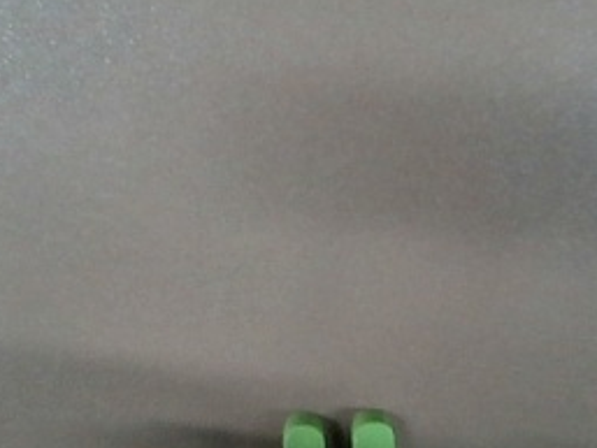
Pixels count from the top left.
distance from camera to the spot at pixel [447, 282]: 18.9 cm
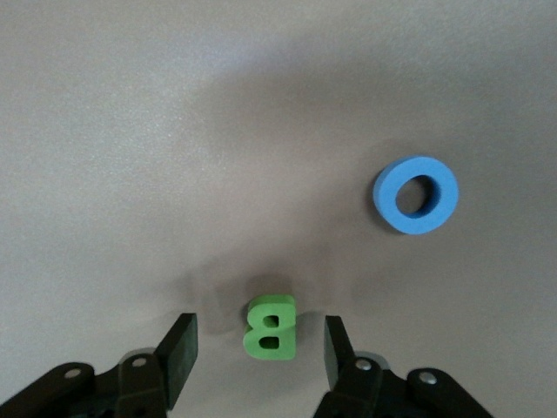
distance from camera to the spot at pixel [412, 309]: 16.3 cm
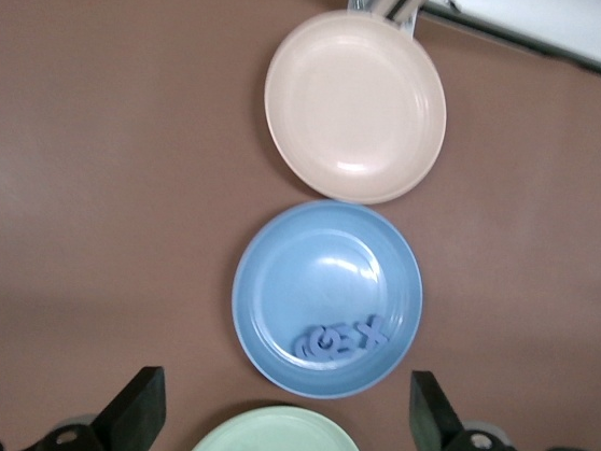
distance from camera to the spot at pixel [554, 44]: 51.0 cm
